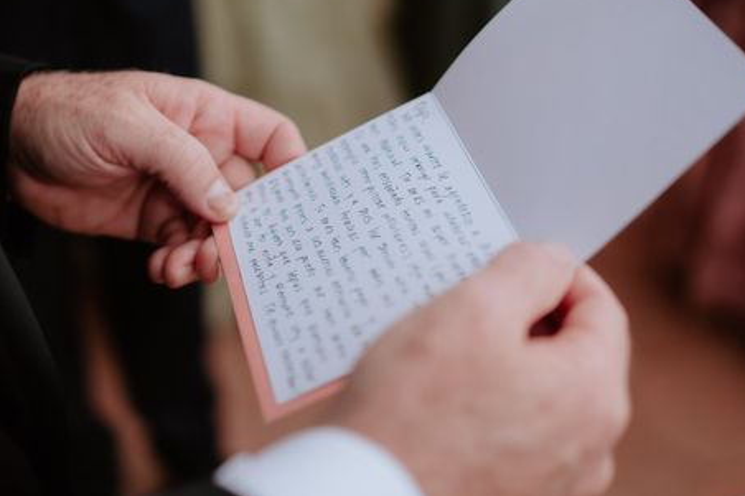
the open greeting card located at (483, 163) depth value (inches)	22
